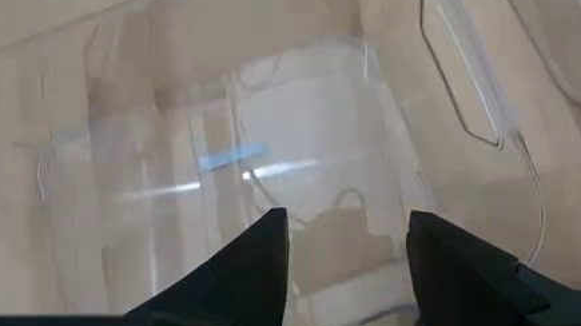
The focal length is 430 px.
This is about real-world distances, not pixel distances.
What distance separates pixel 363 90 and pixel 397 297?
4.89 inches

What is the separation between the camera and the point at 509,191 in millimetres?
247

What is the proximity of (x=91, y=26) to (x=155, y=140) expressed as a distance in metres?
0.094

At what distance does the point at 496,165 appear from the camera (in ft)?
0.822

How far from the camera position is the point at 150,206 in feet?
0.877

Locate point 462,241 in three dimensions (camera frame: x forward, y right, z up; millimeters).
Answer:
(84, 34, -15)

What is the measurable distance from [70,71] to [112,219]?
10.3cm

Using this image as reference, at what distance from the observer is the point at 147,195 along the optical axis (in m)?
0.269

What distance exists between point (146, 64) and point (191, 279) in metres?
0.243

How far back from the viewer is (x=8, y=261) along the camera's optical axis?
270 millimetres

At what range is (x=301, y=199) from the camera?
259 mm

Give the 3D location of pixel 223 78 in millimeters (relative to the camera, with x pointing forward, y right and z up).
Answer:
(277, -42, 54)

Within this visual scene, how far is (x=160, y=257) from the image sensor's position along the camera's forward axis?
0.858 feet

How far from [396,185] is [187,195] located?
0.411 feet

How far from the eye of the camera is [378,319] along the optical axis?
0.798ft

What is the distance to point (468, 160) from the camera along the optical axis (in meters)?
0.253

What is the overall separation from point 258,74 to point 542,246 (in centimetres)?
19.8

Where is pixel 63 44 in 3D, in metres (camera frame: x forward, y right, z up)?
(0.292, -0.151, 0.079)
